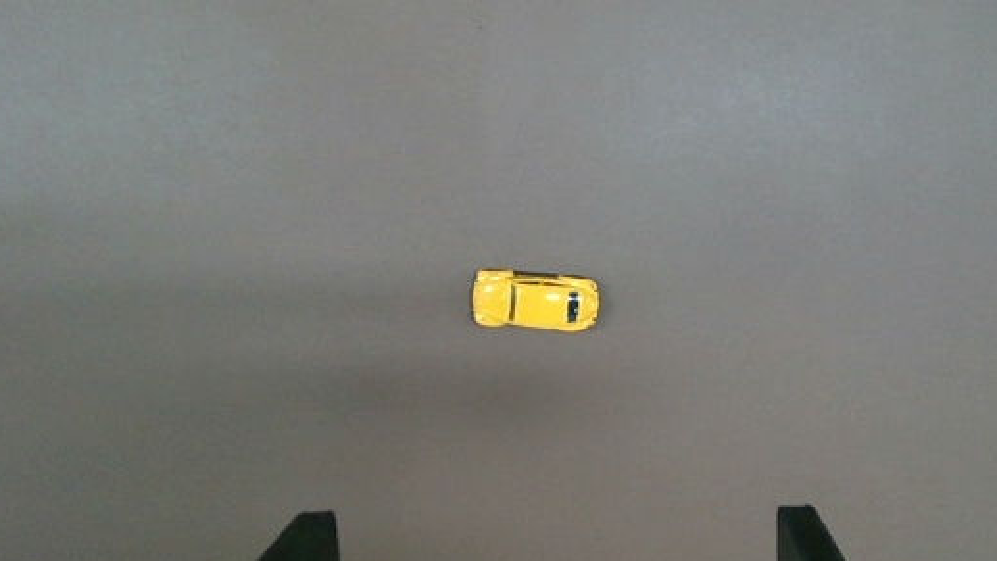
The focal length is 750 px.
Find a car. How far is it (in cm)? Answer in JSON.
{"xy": [510, 298], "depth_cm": 61.0}
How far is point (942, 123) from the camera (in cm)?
62.1
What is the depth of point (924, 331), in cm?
63.9
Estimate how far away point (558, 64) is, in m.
0.625
